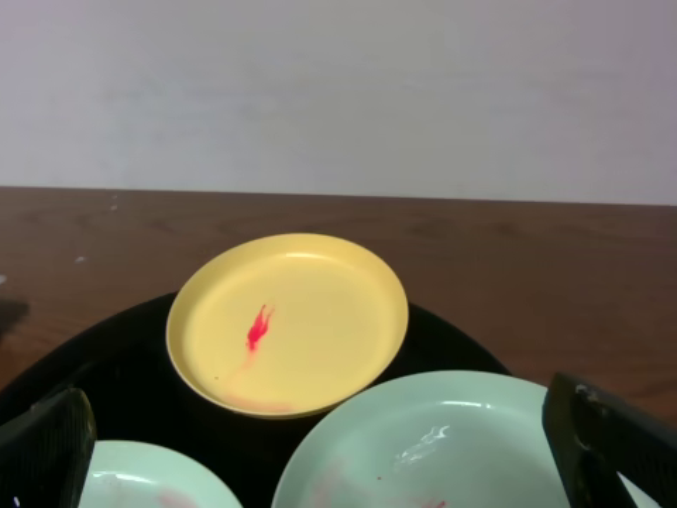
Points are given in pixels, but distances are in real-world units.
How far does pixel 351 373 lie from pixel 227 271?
147 millimetres

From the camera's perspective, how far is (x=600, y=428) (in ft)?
0.266

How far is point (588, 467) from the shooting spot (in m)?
0.086

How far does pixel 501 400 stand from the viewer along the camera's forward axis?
28.5cm

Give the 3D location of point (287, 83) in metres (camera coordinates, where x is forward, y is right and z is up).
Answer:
(0.563, -0.065, 0.211)

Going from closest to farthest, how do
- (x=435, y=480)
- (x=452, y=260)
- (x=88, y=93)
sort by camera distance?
1. (x=435, y=480)
2. (x=452, y=260)
3. (x=88, y=93)

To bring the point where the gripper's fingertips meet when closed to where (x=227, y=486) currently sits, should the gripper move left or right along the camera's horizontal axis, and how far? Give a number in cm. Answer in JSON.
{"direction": "left", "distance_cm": 5.6}

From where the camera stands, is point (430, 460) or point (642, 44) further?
point (642, 44)

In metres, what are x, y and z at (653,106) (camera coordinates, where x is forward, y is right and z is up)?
(0.531, 0.349, 0.164)

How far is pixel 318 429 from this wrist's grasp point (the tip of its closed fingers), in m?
0.184

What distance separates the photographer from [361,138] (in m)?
0.585

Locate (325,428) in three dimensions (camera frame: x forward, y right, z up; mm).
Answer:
(268, -8, -102)

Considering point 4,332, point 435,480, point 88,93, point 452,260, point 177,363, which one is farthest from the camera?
point 88,93

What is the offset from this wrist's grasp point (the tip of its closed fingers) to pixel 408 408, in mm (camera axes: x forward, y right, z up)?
(190, 50, -60)

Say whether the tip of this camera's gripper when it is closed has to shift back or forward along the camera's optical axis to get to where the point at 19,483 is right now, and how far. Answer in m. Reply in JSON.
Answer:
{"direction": "back", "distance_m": 0.025}

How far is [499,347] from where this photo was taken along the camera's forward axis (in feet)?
1.203

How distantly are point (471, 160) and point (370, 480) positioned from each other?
17.01 inches

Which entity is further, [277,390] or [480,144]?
[480,144]

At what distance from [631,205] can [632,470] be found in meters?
0.603

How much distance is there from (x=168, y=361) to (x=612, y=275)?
1.346 feet

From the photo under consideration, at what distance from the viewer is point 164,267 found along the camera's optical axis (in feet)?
1.560

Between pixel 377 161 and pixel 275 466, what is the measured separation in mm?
419

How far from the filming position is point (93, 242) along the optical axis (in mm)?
529

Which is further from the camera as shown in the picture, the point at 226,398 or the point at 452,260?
the point at 452,260

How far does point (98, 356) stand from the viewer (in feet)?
1.146

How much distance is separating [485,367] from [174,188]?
50.6cm

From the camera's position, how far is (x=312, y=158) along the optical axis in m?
0.607
